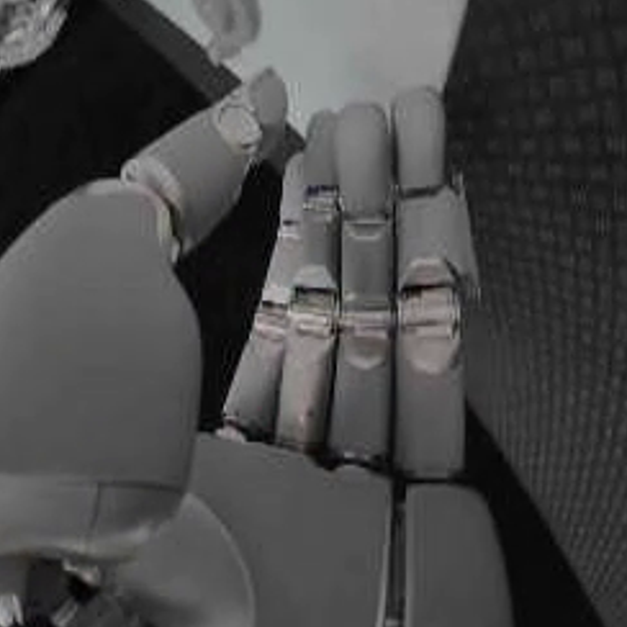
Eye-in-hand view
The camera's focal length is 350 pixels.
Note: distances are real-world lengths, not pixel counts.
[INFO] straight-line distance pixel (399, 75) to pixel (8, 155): 121cm
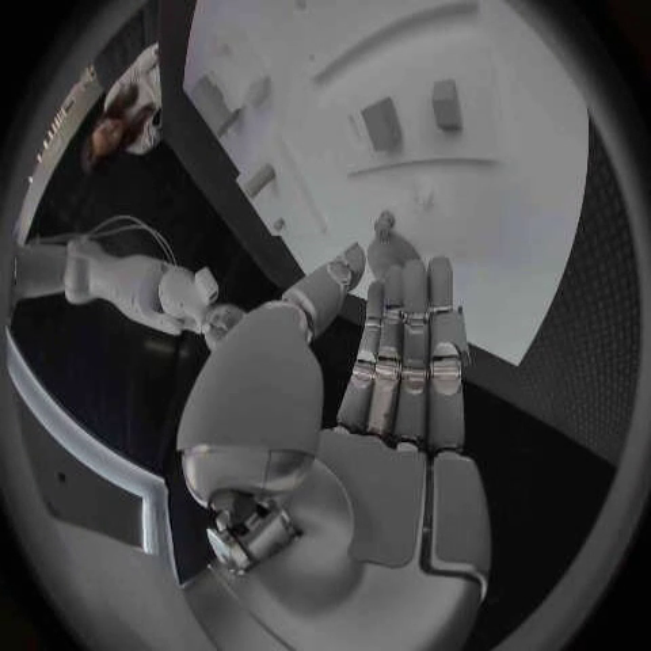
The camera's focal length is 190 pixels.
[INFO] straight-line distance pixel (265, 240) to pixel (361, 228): 30cm
